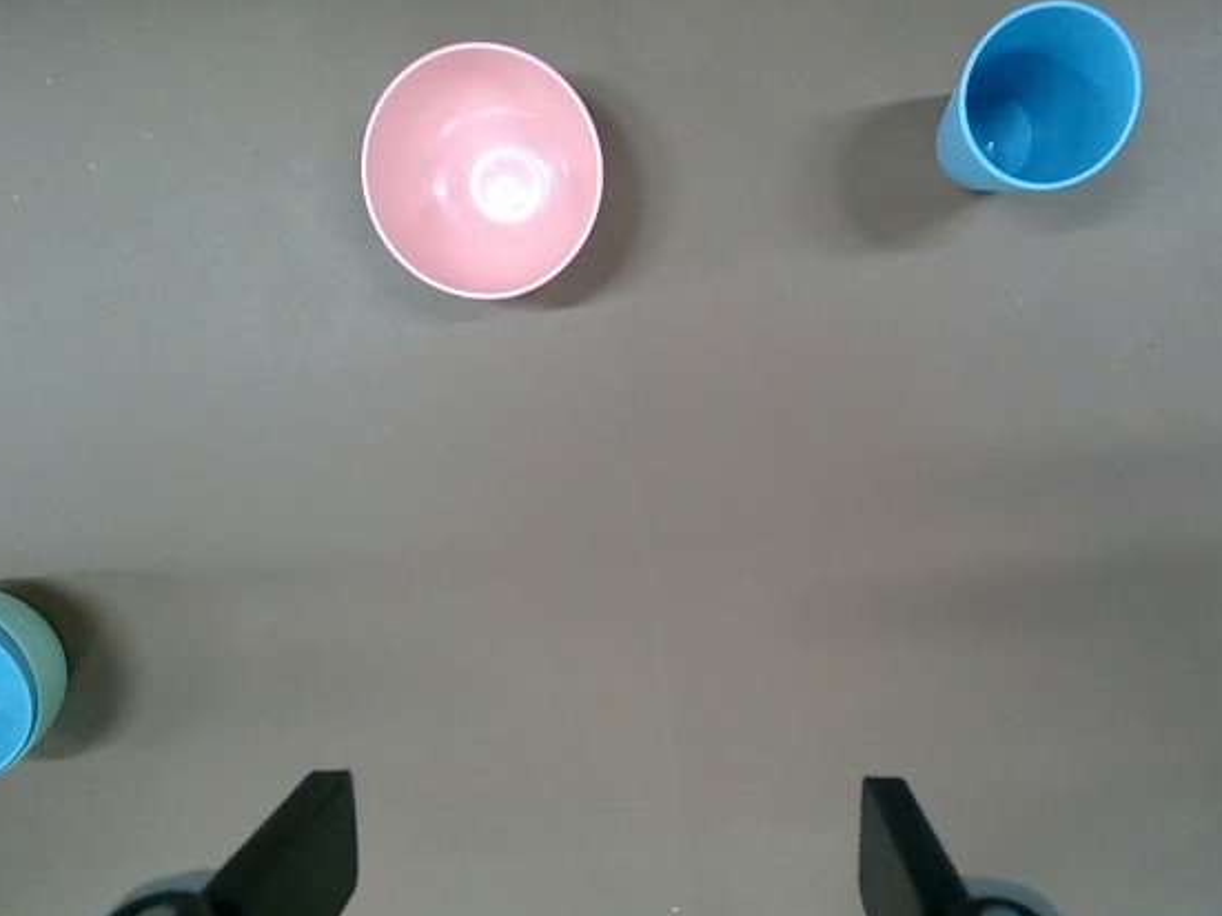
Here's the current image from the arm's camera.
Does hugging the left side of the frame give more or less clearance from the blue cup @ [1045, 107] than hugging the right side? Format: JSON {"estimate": "more"}
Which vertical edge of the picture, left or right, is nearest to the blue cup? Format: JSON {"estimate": "right"}
